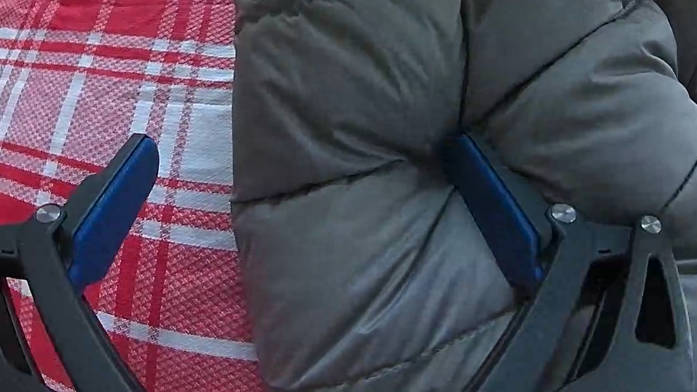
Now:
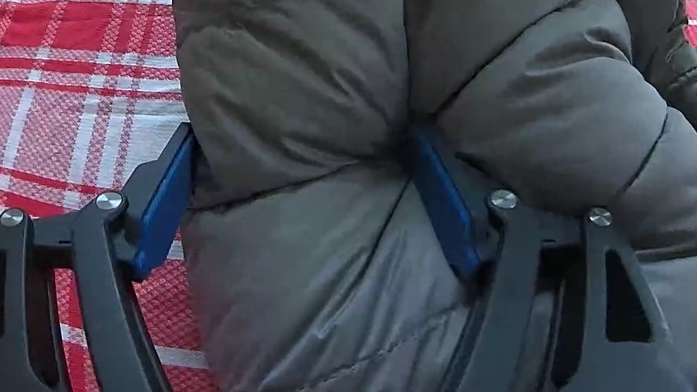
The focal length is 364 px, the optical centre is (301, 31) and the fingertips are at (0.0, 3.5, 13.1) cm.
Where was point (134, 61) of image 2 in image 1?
[192, 48]
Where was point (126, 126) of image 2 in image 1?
[184, 115]
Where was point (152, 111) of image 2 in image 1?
[212, 100]
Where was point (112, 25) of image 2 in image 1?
[169, 12]
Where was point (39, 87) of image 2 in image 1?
[91, 73]
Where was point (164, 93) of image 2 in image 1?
[225, 82]
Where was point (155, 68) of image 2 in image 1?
[214, 57]
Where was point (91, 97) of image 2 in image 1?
[147, 84]
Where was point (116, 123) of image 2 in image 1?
[174, 111]
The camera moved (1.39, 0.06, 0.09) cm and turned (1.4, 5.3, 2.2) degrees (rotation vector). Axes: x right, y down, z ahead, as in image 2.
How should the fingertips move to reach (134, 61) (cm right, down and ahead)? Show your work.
Same point in image 1: (192, 48)
Lens distortion: too large to triangulate
Estimated depth ≈ 16.2 cm
Right of the camera ≈ -8.1 cm
Down from the camera ≈ 1.4 cm
From the fingertips = (right, down, depth) − fingertips = (-8.1, 1.4, 16.2) − (0.0, 3.5, 13.1) = (-8.1, -2.1, 3.1) cm
If I closed now, would that point be between the fingertips? no
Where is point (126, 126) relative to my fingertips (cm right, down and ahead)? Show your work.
Same point in image 1: (184, 115)
Lens distortion: too large to triangulate
Estimated depth ≈ 14.0 cm
Right of the camera ≈ -7.6 cm
Down from the camera ≈ 4.1 cm
From the fingertips = (right, down, depth) − fingertips = (-7.6, 4.1, 14.0) − (0.0, 3.5, 13.1) = (-7.6, 0.6, 0.9) cm
If I closed now, would that point be between the fingertips? no
